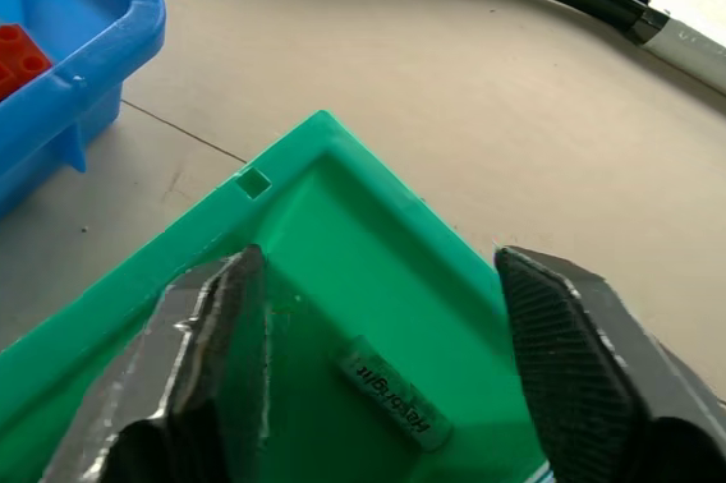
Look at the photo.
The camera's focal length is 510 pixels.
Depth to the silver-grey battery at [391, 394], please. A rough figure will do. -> 0.17 m.
